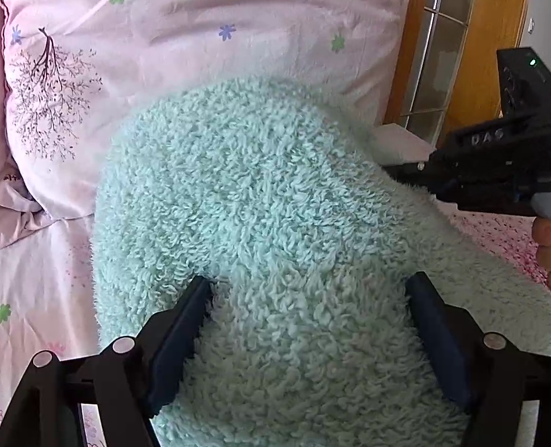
Estimate the depth separation of the spot at x=61, y=240 relative to the spot at x=238, y=423.
Around 225 millimeters

What's the z-distance of the spot at x=310, y=13 from the camera?
Around 300 millimeters

Compute the depth of the spot at x=342, y=91 in camera coordinates.
Around 403 millimeters

what depth is the spot at x=257, y=63 at
Around 318 millimeters

Tell me if the spot at x=50, y=94 is farther away than the spot at x=357, y=26. Reply YES or NO.
NO

